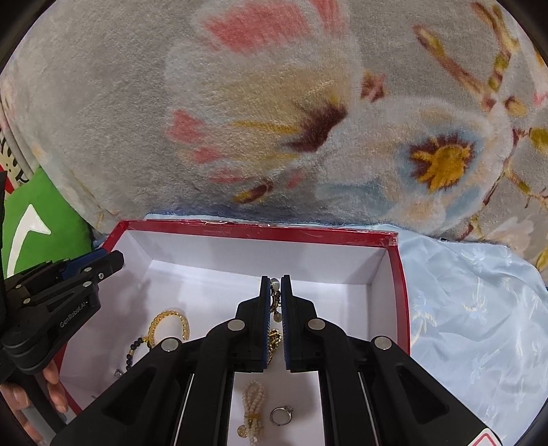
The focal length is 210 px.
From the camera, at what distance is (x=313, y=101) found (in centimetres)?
13.7

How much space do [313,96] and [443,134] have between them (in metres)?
0.112

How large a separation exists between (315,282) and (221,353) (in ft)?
0.617

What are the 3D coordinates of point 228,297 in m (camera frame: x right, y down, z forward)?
(-0.054, 0.087, 0.239)

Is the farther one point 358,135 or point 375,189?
point 375,189

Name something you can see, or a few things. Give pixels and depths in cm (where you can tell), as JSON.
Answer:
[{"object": "floral blanket", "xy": [274, 102], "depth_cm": 14.3}, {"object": "red box", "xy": [400, 275], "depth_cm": 13.1}, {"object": "pearl-and-gold earring", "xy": [275, 302]}]

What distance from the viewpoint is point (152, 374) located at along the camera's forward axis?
1.81 inches

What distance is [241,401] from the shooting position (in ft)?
0.499

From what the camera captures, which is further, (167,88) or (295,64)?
(167,88)

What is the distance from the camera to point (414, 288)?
7.36 inches

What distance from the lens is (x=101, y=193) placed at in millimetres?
254

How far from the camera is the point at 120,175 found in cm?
23.2

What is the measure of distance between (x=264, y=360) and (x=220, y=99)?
6.75 inches

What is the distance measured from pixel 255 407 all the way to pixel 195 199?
0.248m

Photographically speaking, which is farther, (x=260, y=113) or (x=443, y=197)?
(x=443, y=197)

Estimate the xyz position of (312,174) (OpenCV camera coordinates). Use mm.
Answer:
(36, -46, 197)

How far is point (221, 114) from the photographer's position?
0.157m

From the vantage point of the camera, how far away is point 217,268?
10.23 inches
